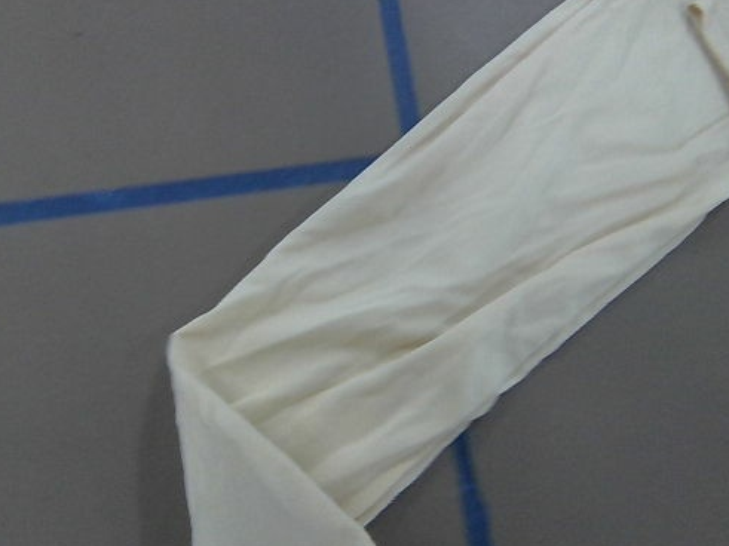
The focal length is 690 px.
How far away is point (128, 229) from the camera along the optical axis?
0.287m

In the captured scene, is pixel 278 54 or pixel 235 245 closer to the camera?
pixel 235 245

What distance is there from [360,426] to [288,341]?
1.72 inches

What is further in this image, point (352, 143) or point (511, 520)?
point (352, 143)

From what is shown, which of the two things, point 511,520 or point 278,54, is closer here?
point 511,520

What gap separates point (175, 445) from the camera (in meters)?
0.268

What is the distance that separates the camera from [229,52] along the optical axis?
1.024 ft

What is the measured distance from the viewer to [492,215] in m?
0.303

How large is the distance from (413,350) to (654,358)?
0.103 metres

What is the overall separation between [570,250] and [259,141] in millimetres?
145

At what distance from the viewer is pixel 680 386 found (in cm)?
29.6

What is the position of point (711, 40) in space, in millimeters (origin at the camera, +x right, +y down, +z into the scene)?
(169, -113, 337)

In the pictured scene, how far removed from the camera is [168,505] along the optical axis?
0.861 ft

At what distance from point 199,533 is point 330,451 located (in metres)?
0.058

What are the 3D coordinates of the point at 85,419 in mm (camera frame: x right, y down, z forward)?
(-109, 57, 267)

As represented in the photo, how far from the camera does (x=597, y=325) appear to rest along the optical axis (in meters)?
0.299

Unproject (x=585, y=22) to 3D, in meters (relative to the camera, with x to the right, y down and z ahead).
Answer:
(0.106, -0.120, 0.330)

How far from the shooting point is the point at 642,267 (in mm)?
307

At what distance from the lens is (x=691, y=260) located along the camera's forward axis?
0.311 metres

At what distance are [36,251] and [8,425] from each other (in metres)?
0.070

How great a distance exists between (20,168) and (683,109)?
303mm
